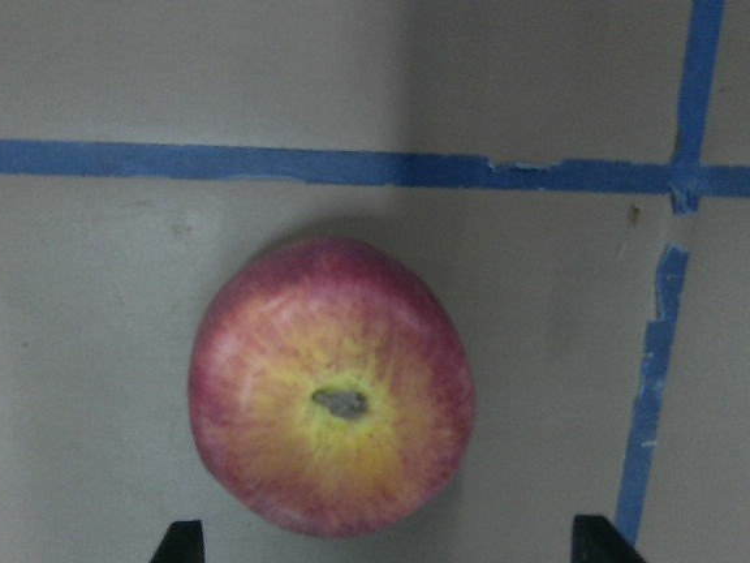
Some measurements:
distance left right from fingers to the red apple? In inches, please. Return JSON. Positive means right.

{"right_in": -0.5}

What is the up/down distance the TCP must travel in the tool frame to align with the red apple? In inches, please. Return JSON. Positive means down.

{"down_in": -1.6}

